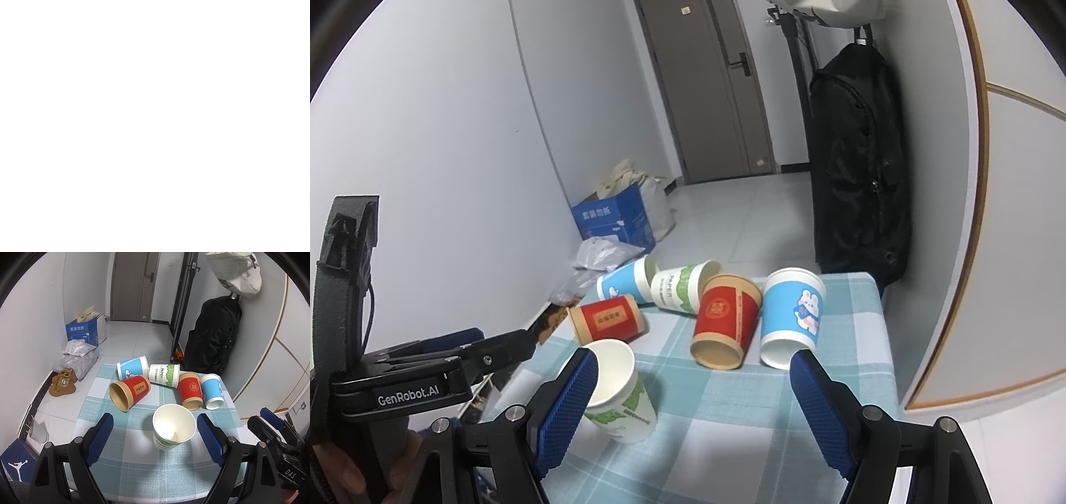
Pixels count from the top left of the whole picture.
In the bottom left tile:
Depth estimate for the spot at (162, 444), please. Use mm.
Maybe 195mm.
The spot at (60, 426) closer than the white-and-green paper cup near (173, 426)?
No.
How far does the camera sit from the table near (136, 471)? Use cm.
Depth: 18.3cm.
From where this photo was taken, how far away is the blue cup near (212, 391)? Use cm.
About 29.7cm.
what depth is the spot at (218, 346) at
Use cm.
The depth is 45.7cm.
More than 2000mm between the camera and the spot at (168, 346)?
No.
